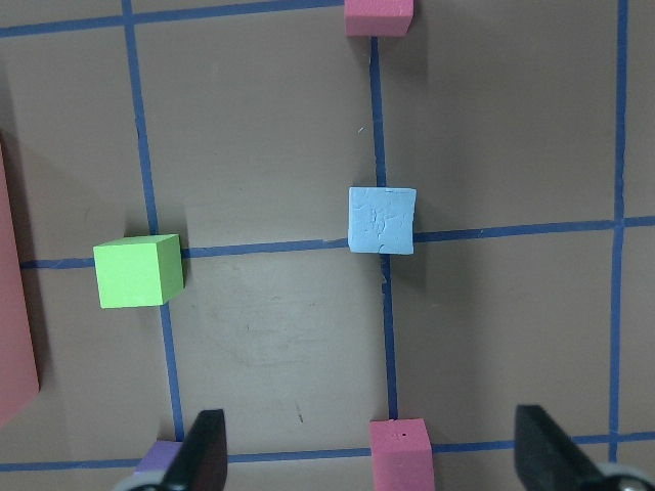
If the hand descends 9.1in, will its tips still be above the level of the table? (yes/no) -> Yes
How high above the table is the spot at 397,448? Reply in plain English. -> It's 1.8in up.
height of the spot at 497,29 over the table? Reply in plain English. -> It's 0.0in up.
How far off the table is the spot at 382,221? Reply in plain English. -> Its height is 2.3in.
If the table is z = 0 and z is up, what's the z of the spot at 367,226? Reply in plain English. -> It's 2.3in up.
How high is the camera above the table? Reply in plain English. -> It's 19.2in up.
